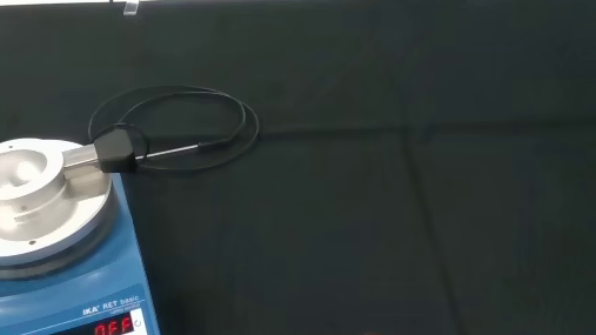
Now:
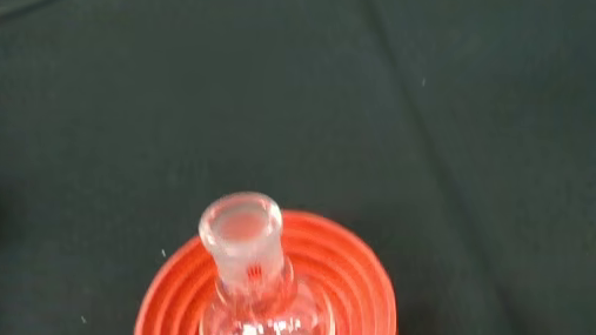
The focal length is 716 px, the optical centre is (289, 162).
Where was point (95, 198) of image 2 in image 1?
[251, 312]
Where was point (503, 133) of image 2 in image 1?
[502, 321]
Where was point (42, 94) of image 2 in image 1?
[215, 235]
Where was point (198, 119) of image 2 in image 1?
[315, 272]
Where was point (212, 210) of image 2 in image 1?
out of view
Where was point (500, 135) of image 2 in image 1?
[500, 322]
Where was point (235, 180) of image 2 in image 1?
[338, 317]
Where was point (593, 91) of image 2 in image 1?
[558, 305]
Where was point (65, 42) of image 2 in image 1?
[228, 201]
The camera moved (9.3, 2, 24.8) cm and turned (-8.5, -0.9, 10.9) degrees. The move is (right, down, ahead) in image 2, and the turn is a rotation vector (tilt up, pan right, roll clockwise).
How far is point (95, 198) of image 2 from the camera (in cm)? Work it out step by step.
Match in image 1: (251, 312)
Lens distortion: small
Corrected for the turn = (251, 312) rotated by (8.5, 0.9, -10.9) degrees = (281, 208)
Parallax in x = 281 - 95 = 186 px
Pixels from centre = 281 - 289 = -8 px
Depth = (focal length · move right - pixels from centre · move ahead) / parallax = (716 · 9.3 - (-8) · 24.8) / 186 = (6658.8 - (-198.4)) / 186 = 6857.2 / 186 = 36.9 cm
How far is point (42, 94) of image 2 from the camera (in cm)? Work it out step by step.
Match in image 1: (215, 235)
Lens distortion: small
Corrected for the turn = (215, 235) rotated by (8.5, 0.9, -10.9) degrees = (232, 141)
Parallax in x = 232 - 42 = 190 px
Pixels from centre = 232 - 289 = -57 px
Depth = (focal length · move right - pixels from centre · move ahead) / parallax = (716 · 9.3 - (-57) · 24.8) / 190 = (6658.8 - (-1413.6)) / 190 = 8072.4 / 190 = 42.5 cm
